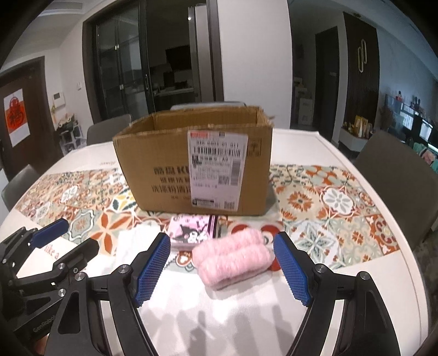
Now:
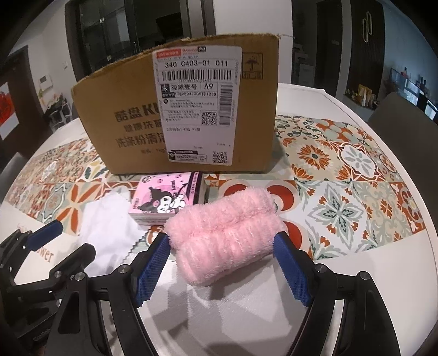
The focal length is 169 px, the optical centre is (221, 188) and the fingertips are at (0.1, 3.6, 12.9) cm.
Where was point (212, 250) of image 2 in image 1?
[218, 265]
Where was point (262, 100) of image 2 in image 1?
[259, 170]
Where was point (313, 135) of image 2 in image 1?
[302, 182]
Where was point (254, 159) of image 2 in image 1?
[253, 208]
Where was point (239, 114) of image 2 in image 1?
[244, 178]
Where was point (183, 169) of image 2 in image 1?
[202, 212]
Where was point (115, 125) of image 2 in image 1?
[152, 176]
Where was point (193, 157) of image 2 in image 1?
[210, 204]
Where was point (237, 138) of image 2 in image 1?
[242, 194]
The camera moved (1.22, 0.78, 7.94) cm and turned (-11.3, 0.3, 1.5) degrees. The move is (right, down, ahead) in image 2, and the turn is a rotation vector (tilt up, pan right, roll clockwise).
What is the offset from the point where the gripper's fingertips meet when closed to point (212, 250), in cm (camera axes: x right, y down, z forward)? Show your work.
Match in image 1: (218, 265)
Lens distortion: too large to triangulate
Depth by eye ~ 9.7 cm
Right of the camera ~ -0.6 cm
Down from the camera ~ 3.7 cm
Offset = (right, down, depth) - fingertips = (-0.6, 3.7, 9.7) - (0.1, 3.6, 12.9) = (-0.7, 0.1, -3.2) cm
Between the fingers? maybe
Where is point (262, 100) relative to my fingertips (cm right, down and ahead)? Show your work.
Match in image 1: (259, 170)
Lens distortion: too large to triangulate
Depth by eye ~ 12.8 cm
Right of the camera ~ 3.6 cm
Down from the camera ~ -7.5 cm
Offset = (right, down, depth) - fingertips = (3.6, -7.5, 12.8) - (0.1, 3.6, 12.9) = (3.5, -11.1, -0.1) cm
Between the fingers? no
